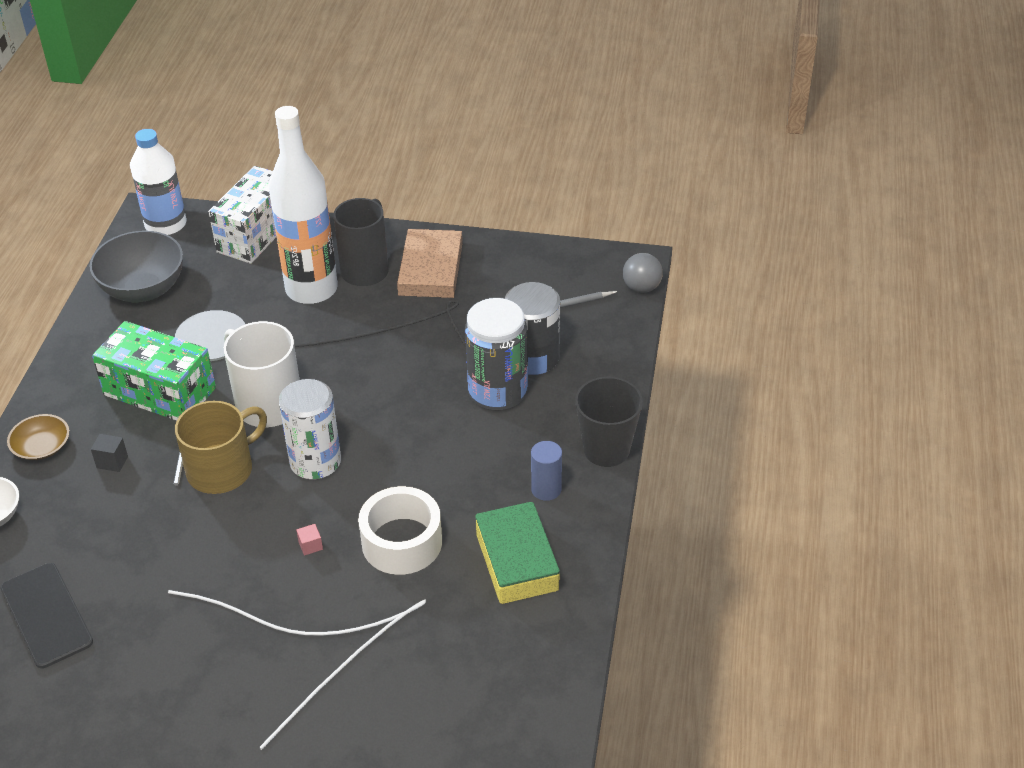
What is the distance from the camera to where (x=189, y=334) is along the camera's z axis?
210.2cm

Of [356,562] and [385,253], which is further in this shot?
[385,253]

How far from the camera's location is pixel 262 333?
6.489 ft

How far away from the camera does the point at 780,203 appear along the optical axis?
3405mm

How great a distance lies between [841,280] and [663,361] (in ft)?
1.529

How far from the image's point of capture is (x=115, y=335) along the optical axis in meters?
1.998

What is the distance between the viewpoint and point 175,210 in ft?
7.367

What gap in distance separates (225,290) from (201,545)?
0.472 meters

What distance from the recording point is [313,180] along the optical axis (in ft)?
6.636

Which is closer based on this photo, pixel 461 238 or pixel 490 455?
pixel 490 455

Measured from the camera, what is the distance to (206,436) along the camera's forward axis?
1.937 metres

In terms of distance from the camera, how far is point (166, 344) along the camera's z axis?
198.5 cm

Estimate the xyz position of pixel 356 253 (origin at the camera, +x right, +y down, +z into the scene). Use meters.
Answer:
(-0.221, -0.185, 2.133)

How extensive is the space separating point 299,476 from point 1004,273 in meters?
1.900

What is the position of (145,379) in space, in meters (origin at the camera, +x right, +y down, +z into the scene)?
(-0.477, -0.006, 1.956)

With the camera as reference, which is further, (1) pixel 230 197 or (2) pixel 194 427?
(1) pixel 230 197

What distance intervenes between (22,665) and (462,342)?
0.721 m

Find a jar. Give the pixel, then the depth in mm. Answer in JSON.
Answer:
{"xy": [496, 354], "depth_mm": 1916}
